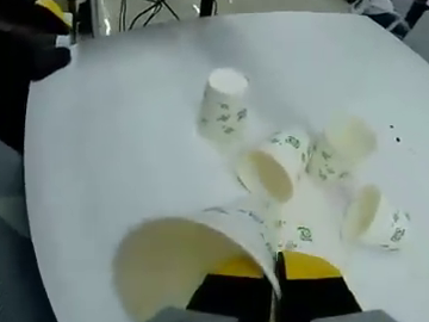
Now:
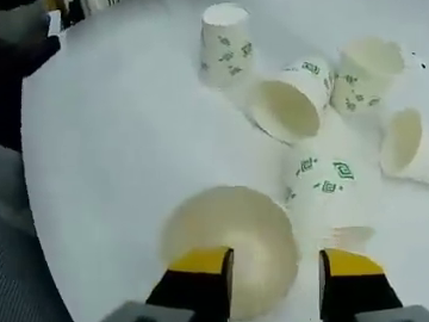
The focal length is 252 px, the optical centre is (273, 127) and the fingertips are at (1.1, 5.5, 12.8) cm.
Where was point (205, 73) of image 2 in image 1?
[202, 125]
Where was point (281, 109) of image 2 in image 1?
[262, 173]
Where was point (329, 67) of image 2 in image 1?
[309, 141]
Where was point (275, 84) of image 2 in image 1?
[260, 154]
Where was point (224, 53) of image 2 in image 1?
[222, 114]
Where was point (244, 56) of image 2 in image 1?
[239, 119]
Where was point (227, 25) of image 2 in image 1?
[228, 93]
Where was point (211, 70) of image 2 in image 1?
[208, 125]
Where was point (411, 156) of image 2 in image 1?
[366, 228]
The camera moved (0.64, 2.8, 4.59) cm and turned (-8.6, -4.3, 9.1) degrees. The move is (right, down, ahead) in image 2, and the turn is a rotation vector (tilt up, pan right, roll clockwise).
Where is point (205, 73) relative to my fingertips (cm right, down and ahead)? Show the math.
Same point in image 1: (202, 125)
Lens distortion: too large to triangulate
Depth ~ 28.6 cm
Right of the camera ~ -8.1 cm
Down from the camera ~ -6.5 cm
From the fingertips = (right, down, depth) - fingertips = (-8.1, -6.5, 28.6) - (1.1, 5.5, 12.8) = (-9.2, -12.0, 15.8) cm
Between the fingers? no
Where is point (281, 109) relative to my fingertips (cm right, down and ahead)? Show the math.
Same point in image 1: (262, 173)
Lens distortion: too large to triangulate
Depth ~ 24.9 cm
Right of the camera = (x - centre x) * depth / focal length = (281 - 273) * 24.9 / 252 = 0.8 cm
Down from the camera = (y - centre y) * depth / focal length = (109 - 127) * 24.9 / 252 = -1.8 cm
From the fingertips = (right, down, depth) - fingertips = (0.8, -1.8, 24.9) - (1.1, 5.5, 12.8) = (-0.3, -7.3, 12.1) cm
Between the fingers? no
